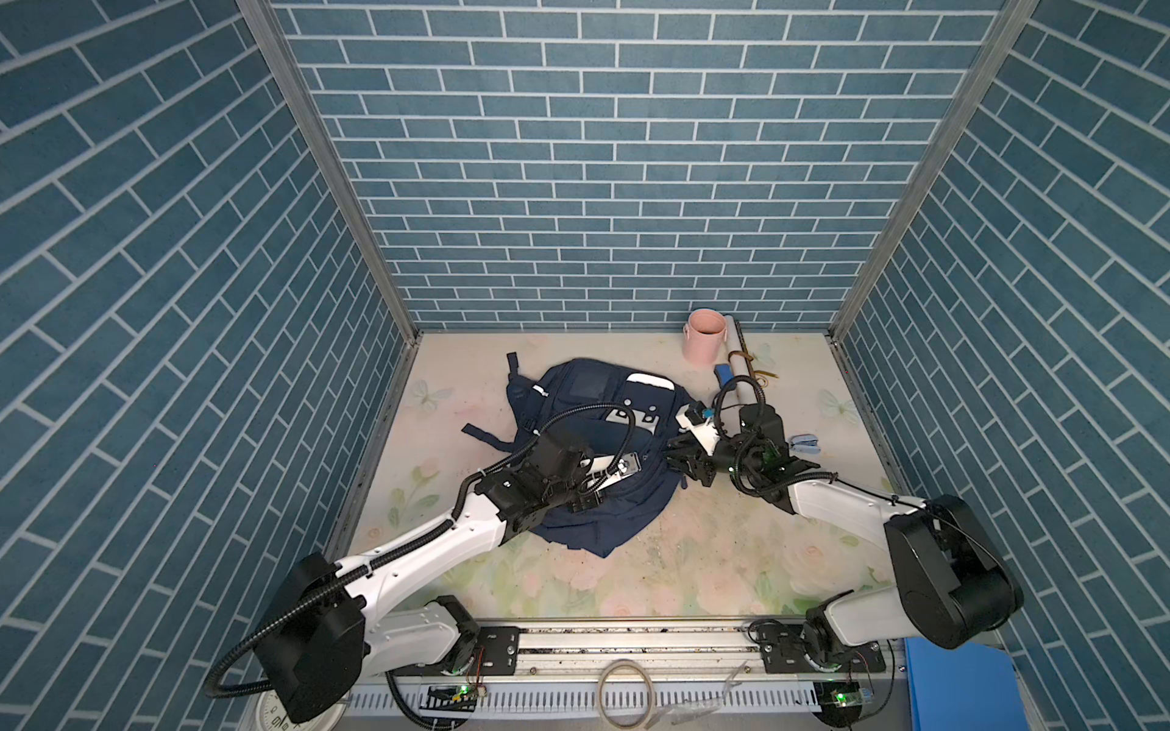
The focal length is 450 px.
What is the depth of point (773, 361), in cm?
118.9
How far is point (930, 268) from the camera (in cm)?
93.0
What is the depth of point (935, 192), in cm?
92.2
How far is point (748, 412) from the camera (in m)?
0.732
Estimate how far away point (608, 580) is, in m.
0.831
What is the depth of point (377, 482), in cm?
95.3
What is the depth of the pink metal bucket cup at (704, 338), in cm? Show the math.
Physical size ≈ 11.1 cm
Opposite edges: (682, 338), (727, 338)
Apparent size = 727 − 682 = 45 px
Distance = focal length × physical size / apparent size = 450 × 11.1 / 45 = 111.0 cm
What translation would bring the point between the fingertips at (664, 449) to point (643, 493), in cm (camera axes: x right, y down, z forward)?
-4.4, 7.5, -3.3
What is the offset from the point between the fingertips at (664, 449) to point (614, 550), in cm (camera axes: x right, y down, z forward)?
-9.6, 19.2, -0.6
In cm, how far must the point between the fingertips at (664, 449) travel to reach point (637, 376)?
25.9
